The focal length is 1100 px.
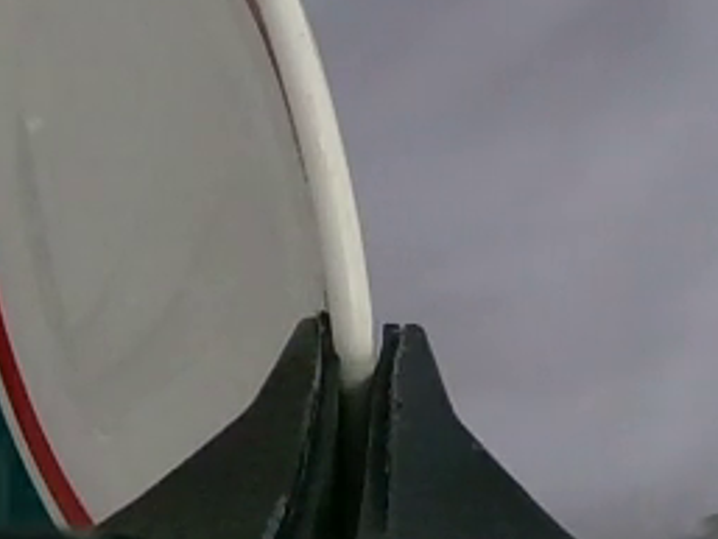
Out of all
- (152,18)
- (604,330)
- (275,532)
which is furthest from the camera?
(604,330)

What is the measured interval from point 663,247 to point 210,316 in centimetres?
56.2

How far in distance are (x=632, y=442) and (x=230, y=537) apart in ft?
2.50

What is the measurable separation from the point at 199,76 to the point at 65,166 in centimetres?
4.5

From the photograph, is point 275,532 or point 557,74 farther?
point 557,74

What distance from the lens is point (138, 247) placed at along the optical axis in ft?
0.64

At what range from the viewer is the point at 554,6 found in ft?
2.06

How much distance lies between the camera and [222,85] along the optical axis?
167mm

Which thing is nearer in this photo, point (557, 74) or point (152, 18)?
point (152, 18)

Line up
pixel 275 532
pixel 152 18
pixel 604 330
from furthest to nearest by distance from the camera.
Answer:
1. pixel 604 330
2. pixel 152 18
3. pixel 275 532

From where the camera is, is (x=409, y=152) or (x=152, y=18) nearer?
(x=152, y=18)

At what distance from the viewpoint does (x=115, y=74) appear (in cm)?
18.6

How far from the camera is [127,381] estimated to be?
0.21 meters

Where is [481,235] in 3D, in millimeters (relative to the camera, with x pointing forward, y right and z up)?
(729, 83, 23)

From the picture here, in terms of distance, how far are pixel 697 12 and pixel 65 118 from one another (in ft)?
1.62

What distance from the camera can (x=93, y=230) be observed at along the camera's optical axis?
202 millimetres

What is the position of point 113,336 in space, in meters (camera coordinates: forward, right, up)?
(0.206, -0.045, -0.012)

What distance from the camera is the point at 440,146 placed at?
2.292 ft

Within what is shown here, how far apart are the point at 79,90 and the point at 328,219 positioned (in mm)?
86

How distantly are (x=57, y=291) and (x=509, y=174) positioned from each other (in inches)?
20.17

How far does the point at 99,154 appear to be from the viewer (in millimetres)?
196

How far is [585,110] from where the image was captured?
2.165 ft

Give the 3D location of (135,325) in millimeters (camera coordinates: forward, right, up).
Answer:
(201, -40, -10)
